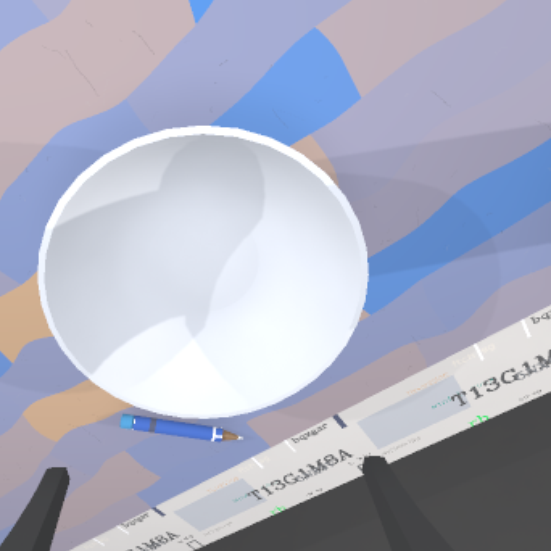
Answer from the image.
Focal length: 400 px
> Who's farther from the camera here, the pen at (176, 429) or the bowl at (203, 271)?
The pen.
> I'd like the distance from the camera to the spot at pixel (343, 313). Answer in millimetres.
Approximately 211 millimetres.
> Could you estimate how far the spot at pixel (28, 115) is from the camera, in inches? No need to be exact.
Approximately 7 inches.
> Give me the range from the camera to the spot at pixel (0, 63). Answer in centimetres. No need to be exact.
Approximately 17 centimetres.
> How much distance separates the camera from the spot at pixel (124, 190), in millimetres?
Approximately 184 millimetres.
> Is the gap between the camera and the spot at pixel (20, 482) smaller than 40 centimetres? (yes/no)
Yes.
